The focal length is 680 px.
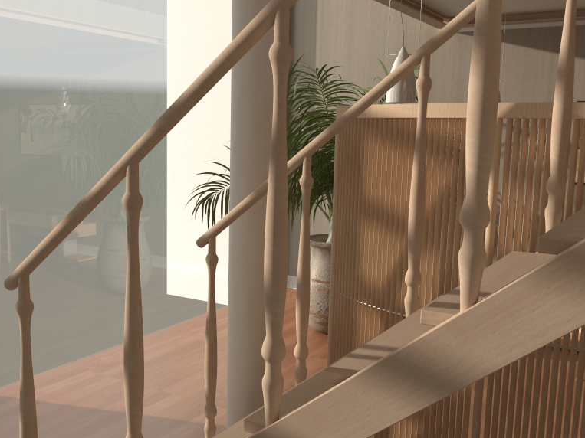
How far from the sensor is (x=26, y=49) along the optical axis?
388 cm

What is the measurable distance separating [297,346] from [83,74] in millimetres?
2590

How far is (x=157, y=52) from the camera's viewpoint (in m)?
4.87

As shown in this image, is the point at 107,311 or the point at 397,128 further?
the point at 107,311

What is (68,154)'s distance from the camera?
422cm

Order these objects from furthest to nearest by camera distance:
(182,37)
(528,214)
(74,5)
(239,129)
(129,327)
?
1. (182,37)
2. (74,5)
3. (239,129)
4. (528,214)
5. (129,327)

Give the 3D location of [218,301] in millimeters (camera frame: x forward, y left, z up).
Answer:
(5820, 641, -710)

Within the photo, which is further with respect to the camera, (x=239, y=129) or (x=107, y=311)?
(x=107, y=311)

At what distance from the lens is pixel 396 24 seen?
235 inches

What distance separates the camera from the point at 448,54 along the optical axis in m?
5.78

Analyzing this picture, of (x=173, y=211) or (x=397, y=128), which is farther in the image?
(x=173, y=211)

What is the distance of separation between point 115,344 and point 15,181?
1441mm

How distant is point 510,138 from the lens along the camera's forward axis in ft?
7.45

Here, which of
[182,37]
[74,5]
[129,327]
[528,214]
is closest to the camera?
[129,327]

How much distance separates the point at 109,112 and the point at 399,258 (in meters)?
2.67

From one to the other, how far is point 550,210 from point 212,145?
3.81 meters

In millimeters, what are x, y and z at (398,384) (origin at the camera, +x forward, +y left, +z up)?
(1348, -208, -327)

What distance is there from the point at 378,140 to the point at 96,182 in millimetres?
2459

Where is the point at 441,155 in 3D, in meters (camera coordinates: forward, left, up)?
(2.41, -0.52, 0.22)

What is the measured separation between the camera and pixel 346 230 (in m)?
2.79

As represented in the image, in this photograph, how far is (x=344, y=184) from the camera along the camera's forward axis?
281 cm

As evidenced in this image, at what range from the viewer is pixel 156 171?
4.97 meters

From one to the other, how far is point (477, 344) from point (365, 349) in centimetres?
43
